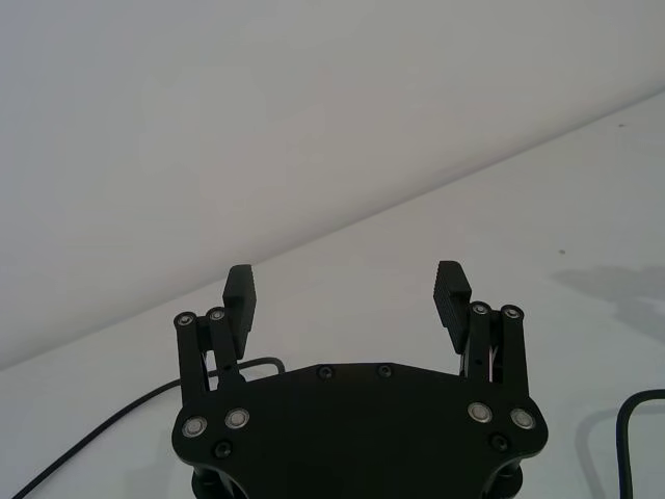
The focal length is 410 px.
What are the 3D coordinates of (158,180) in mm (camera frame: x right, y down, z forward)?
(-165, -68, 388)

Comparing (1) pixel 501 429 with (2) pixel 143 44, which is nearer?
(1) pixel 501 429

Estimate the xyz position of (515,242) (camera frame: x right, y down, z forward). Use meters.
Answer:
(0.192, -0.009, 0.423)

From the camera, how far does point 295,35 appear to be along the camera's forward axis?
1.312 feet

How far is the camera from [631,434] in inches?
10.16

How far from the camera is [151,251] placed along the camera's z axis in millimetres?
413

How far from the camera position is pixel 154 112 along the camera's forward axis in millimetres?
367

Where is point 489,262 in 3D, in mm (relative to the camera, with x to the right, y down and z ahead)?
(157, 11, 405)

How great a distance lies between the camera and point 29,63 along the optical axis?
1.035ft

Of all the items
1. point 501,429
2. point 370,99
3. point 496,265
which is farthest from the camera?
point 370,99

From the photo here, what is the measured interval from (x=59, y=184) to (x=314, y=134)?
246 millimetres

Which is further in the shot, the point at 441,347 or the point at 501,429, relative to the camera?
the point at 441,347

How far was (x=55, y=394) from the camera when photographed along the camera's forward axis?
1.308 feet

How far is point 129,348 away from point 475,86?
517mm

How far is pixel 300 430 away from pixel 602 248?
39.4cm

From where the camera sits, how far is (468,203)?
50.5 cm

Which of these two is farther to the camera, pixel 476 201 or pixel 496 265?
pixel 476 201

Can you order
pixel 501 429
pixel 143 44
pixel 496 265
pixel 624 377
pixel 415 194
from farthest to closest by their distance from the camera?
1. pixel 415 194
2. pixel 496 265
3. pixel 143 44
4. pixel 624 377
5. pixel 501 429

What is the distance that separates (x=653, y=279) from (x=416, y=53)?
0.331 m

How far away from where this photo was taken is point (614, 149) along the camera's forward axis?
1.719 feet

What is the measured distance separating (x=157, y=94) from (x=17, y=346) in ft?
0.943

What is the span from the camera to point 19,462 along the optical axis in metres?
0.349

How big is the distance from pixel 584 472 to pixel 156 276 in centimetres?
39.9
